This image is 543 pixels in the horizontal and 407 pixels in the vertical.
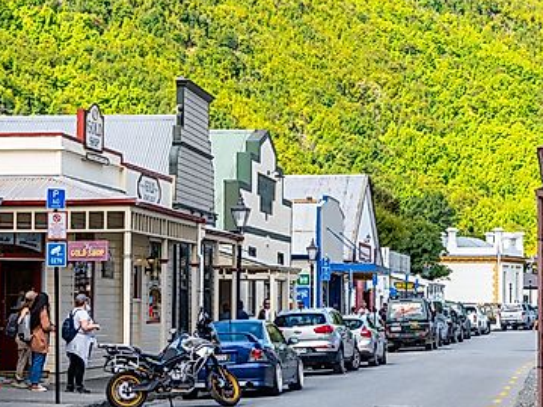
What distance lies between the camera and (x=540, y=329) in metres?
20.8

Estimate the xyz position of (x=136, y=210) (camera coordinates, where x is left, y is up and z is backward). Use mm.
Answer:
(2671, -134, -31966)

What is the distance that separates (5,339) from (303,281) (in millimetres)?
33894

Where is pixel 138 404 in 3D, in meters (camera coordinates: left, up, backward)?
(2.12, -3.20, -25.67)

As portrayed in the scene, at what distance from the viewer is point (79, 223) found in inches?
1249

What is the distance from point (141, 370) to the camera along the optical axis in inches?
1015

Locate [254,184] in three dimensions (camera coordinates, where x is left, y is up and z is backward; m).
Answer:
(0.59, 0.64, -54.63)

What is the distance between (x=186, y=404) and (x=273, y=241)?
105ft

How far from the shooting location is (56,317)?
25741 mm

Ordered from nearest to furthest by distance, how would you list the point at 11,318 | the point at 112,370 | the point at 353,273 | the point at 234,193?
the point at 112,370 → the point at 11,318 → the point at 234,193 → the point at 353,273

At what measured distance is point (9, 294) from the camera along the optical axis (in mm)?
33675

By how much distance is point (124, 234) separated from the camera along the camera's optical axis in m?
33.1

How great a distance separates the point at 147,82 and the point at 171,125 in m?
33.2

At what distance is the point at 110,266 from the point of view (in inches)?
1388

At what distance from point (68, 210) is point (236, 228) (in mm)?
16222

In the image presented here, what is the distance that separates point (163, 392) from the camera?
26.4m

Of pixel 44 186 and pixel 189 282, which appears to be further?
pixel 189 282

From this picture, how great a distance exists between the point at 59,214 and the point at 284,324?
15.1 m

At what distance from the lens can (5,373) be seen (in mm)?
32621

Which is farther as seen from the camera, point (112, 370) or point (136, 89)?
point (136, 89)

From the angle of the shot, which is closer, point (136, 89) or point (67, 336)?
point (67, 336)

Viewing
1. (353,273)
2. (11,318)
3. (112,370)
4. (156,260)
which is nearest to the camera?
(112,370)

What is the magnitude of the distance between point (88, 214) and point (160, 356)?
247 inches
